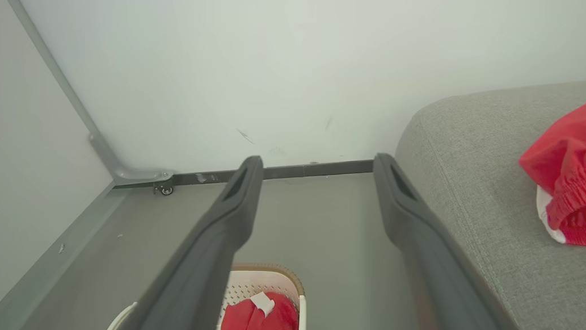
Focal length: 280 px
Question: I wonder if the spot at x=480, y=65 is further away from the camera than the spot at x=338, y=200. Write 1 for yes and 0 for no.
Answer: 0

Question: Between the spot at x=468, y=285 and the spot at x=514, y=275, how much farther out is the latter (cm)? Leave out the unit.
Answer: 16.7

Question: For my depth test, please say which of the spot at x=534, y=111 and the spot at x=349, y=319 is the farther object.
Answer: spot at x=349, y=319

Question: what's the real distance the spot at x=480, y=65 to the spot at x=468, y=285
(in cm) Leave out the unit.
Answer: 78.8

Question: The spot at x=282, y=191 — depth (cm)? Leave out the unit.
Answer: 92.8

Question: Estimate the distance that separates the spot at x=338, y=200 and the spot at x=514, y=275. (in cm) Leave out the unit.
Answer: 62.1

